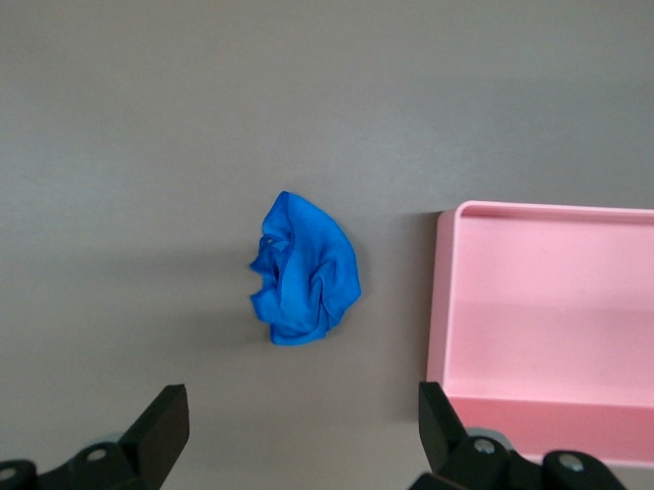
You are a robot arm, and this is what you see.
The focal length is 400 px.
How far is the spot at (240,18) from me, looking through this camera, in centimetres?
about 43.5 centimetres
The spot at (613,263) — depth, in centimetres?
about 44.7 centimetres
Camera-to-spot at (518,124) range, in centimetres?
about 43.8 centimetres
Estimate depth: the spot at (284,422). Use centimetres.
about 48.4 centimetres
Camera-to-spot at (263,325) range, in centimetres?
about 47.4 centimetres
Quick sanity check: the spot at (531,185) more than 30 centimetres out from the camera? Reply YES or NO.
YES
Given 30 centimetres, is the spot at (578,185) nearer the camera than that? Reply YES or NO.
NO
